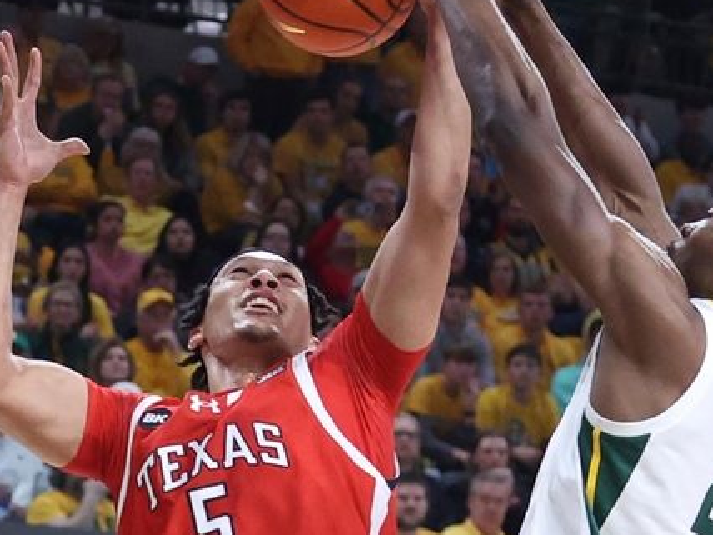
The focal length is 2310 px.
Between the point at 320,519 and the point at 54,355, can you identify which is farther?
the point at 54,355

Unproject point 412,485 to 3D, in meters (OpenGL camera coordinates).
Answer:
(0.23, -0.89, -9.37)

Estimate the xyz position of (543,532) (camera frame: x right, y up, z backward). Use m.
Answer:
(0.30, -0.42, -3.66)

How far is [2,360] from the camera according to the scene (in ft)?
14.4

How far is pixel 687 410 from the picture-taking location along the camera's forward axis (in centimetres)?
358

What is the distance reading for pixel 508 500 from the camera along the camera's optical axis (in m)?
9.63

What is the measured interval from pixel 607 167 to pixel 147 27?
970 centimetres

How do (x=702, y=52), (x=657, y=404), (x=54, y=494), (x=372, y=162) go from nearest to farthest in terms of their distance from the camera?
(x=657, y=404) < (x=54, y=494) < (x=372, y=162) < (x=702, y=52)

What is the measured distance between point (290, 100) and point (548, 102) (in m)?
9.53

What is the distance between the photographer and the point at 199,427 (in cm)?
441

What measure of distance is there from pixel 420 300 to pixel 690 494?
0.85 meters

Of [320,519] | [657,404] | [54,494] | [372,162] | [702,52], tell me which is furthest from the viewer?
[702,52]

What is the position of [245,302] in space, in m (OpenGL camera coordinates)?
(-0.23, -0.07, -4.72)

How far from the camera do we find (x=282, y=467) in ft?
14.1

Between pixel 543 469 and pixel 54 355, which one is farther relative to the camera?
pixel 54 355

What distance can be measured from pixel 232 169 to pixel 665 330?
879 centimetres

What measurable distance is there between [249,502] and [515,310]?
7405 mm

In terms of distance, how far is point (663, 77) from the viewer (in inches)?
599

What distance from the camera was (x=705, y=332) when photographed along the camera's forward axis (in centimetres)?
358

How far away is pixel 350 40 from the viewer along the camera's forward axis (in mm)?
4539

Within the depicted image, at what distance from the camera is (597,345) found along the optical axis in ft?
12.1

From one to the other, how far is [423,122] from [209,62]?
8.81 metres

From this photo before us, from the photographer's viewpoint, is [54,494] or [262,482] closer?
[262,482]
